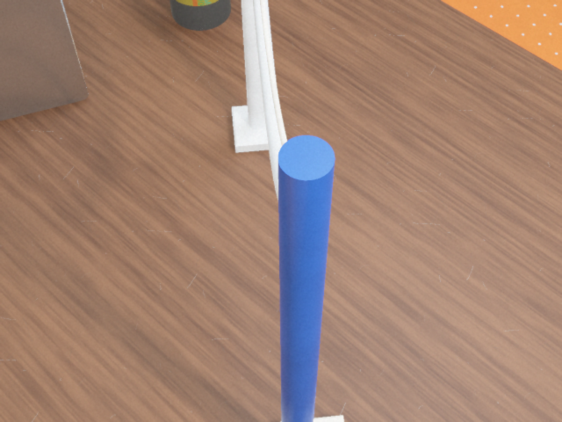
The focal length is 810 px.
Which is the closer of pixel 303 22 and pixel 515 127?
pixel 515 127

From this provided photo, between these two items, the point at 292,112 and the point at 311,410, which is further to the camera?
the point at 292,112

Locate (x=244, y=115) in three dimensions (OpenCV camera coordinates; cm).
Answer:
(-4.1, -10.8, 91.7)

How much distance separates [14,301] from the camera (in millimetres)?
803

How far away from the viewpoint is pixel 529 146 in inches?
35.80

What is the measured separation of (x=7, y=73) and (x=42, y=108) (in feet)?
0.257

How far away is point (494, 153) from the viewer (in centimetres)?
90.4

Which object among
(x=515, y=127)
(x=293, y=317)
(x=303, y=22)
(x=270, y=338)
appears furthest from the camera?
(x=303, y=22)

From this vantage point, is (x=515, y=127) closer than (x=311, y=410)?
No

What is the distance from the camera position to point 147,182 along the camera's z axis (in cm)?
88.4

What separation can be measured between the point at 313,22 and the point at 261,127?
0.197 meters

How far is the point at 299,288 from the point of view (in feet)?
1.368

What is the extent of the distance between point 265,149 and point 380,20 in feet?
0.829

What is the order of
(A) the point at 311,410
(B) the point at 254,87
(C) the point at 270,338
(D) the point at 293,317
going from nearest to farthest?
(D) the point at 293,317
(A) the point at 311,410
(C) the point at 270,338
(B) the point at 254,87

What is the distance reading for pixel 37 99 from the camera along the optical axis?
3.020ft

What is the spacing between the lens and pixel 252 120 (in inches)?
35.22

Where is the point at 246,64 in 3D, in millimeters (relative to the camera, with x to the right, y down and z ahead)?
(-35, -149, 827)

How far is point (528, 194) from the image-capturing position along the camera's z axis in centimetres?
87.2

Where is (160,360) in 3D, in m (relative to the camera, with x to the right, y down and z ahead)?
(-0.114, 0.141, 0.767)

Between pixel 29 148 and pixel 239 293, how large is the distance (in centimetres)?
30.4

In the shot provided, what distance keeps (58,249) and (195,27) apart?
342mm

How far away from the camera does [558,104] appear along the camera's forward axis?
3.098 feet

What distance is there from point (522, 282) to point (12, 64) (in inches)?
22.60
